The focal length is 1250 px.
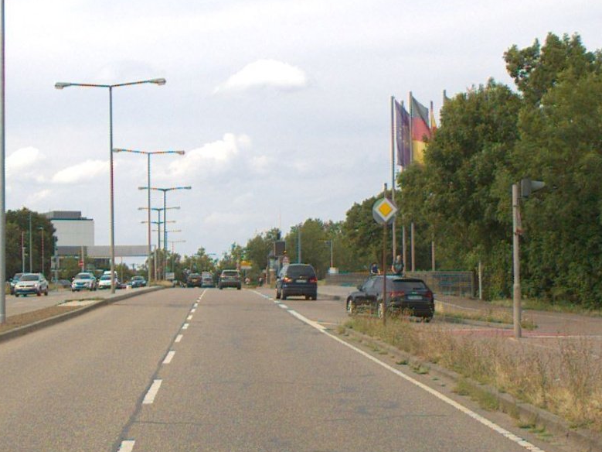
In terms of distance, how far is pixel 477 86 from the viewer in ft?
176

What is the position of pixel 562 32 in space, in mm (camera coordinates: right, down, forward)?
(10139, -7134, 49184)

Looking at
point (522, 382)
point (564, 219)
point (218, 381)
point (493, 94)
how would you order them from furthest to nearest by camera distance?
point (493, 94) > point (564, 219) > point (218, 381) > point (522, 382)

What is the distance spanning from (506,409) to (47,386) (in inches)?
231

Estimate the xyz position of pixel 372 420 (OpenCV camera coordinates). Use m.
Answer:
(0.72, 1.88, 12.62)

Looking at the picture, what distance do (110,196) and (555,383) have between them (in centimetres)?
5019

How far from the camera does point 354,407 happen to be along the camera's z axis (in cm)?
1402

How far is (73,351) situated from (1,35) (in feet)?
34.6

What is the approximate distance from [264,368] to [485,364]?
13.2 ft

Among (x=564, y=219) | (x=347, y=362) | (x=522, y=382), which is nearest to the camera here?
(x=522, y=382)

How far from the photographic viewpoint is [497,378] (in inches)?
605

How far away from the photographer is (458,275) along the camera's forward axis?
55236mm

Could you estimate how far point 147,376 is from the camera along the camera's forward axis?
57.0ft

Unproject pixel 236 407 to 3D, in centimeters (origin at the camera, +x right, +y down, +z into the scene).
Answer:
(-71, 191, 1374)

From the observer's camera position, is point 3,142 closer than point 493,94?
Yes

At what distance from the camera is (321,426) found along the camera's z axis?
1229 cm

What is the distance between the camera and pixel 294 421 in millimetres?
12625

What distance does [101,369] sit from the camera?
61.2 feet

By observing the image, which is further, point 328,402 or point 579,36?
point 579,36

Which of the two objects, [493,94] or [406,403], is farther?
[493,94]

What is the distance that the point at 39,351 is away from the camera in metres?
22.1

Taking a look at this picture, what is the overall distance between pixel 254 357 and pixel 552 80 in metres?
32.4

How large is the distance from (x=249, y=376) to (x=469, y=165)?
32156 millimetres
